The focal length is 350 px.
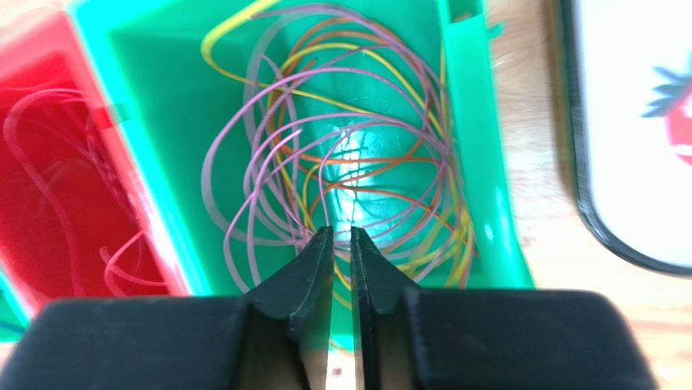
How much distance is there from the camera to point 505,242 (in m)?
0.09

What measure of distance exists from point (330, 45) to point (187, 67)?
63 mm

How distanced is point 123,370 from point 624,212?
0.579 feet

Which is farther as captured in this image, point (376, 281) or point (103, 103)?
point (103, 103)

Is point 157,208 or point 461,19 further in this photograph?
point 157,208

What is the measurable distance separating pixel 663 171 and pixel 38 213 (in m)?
0.30

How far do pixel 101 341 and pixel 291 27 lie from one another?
0.16 meters

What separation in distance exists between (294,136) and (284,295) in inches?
4.38

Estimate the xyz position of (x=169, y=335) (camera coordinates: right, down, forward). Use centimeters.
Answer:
(-1.6, 1.3, 3.2)

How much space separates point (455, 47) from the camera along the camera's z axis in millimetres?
80

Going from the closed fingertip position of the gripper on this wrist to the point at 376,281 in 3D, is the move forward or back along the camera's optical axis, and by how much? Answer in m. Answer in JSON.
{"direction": "back", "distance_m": 0.062}

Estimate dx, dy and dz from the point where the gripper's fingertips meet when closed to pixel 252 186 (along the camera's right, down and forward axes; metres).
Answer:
(-0.041, -0.020, 0.012)

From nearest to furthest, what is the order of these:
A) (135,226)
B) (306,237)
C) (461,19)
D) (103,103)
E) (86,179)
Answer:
1. (461,19)
2. (103,103)
3. (306,237)
4. (86,179)
5. (135,226)

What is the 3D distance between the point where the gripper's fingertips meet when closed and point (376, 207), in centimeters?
3.9

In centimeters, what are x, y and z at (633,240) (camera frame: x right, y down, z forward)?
(11.9, 2.0, 14.2)

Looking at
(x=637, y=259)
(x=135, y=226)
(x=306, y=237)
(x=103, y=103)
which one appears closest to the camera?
(x=103, y=103)

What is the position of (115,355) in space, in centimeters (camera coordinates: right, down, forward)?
(-2.0, 1.5, 3.1)

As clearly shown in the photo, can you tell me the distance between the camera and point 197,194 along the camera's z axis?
0.14m

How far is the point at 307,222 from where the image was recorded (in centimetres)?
19.4

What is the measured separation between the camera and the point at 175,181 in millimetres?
128

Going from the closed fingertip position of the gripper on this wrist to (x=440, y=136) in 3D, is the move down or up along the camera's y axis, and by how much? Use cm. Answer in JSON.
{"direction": "up", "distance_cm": 4.3}

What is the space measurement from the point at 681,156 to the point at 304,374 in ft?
0.53

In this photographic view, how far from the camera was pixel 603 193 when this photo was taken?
5.55 inches

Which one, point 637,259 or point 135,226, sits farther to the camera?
point 135,226

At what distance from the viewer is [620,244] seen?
140 millimetres

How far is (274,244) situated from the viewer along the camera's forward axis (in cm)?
17.3

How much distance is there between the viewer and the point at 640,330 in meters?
0.17
